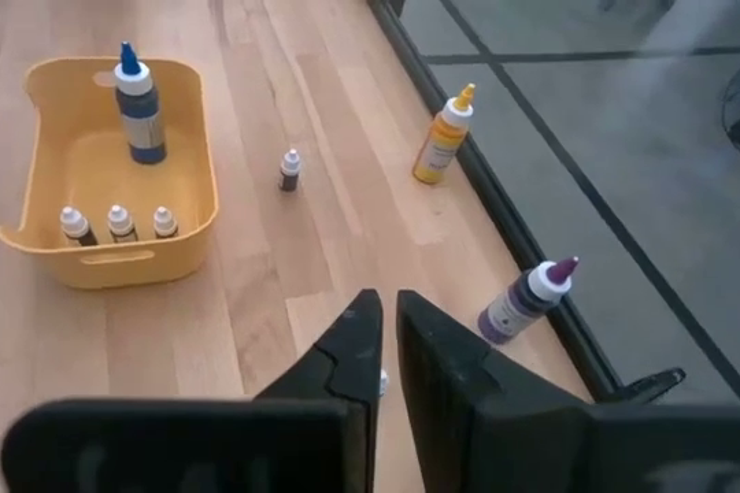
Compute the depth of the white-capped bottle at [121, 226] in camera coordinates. 35.2 cm.
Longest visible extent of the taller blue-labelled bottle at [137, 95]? 11.1 cm.
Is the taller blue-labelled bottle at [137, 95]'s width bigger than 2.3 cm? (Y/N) Y.
